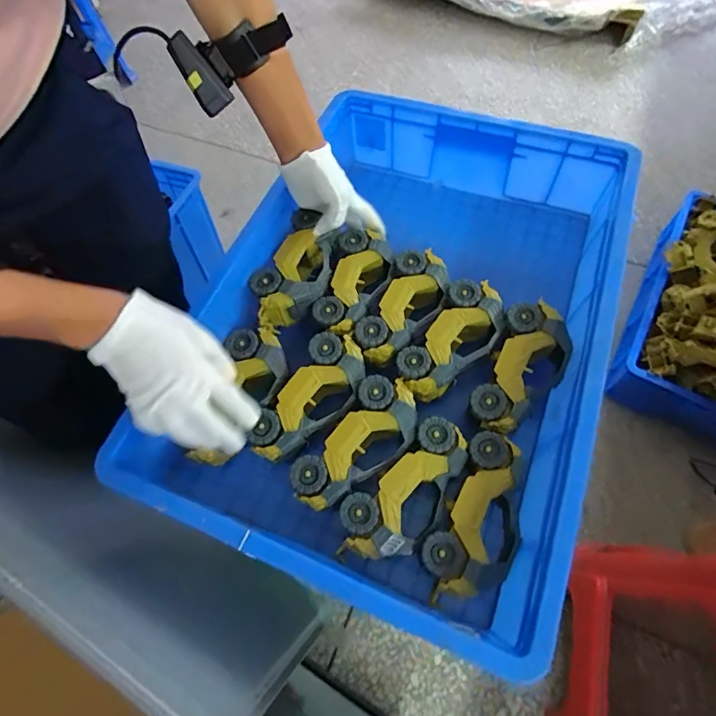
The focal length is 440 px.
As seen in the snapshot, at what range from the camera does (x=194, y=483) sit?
0.487m

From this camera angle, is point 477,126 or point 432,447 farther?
point 477,126

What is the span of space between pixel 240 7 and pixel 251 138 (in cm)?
127.2

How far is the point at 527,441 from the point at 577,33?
190.1 centimetres

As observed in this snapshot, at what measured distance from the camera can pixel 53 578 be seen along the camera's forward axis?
36.6 centimetres

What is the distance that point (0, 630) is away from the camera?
0.446 meters

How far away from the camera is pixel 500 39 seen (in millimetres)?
1696

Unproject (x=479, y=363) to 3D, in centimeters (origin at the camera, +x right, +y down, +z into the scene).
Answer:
(14.5, 0.7, 52.5)

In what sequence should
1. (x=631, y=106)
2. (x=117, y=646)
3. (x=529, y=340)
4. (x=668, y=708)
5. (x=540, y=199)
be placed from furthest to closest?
(x=631, y=106)
(x=668, y=708)
(x=540, y=199)
(x=529, y=340)
(x=117, y=646)

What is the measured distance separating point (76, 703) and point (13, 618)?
10.8cm

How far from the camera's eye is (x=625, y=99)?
1535mm

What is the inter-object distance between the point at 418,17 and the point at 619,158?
1.691m

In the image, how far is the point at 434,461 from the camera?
0.442 m

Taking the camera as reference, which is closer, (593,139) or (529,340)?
(529,340)

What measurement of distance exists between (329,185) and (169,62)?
132.2 cm

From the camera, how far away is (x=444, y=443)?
0.448 meters

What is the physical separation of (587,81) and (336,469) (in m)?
1.825

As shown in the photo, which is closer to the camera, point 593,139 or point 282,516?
point 282,516

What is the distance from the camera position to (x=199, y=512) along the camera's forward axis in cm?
38.2

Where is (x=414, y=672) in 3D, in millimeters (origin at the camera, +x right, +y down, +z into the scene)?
(102, 567, 793)

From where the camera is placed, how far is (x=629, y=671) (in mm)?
792

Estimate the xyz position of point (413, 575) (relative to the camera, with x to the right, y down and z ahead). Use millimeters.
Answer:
(57, 223, 451)

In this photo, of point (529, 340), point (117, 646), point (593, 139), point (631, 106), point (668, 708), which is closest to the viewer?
point (117, 646)
